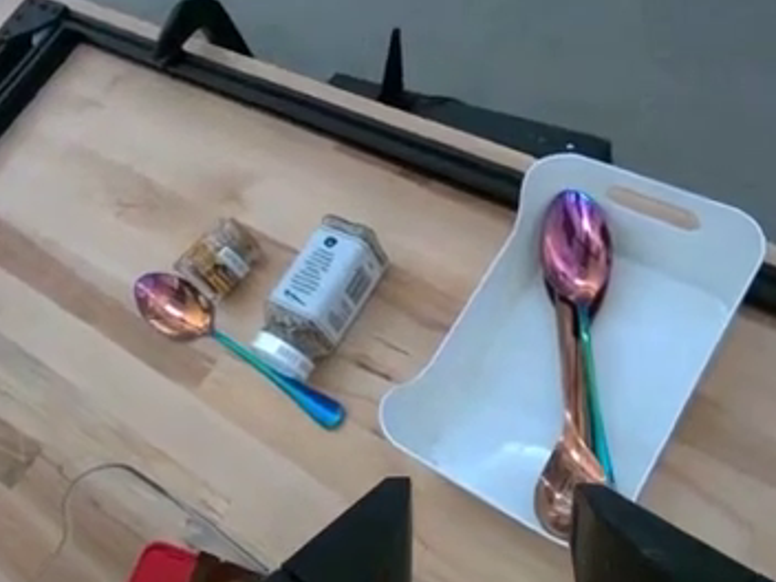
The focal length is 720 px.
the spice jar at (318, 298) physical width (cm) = 5.2
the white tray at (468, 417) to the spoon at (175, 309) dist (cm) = 23.3
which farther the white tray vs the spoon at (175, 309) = spoon
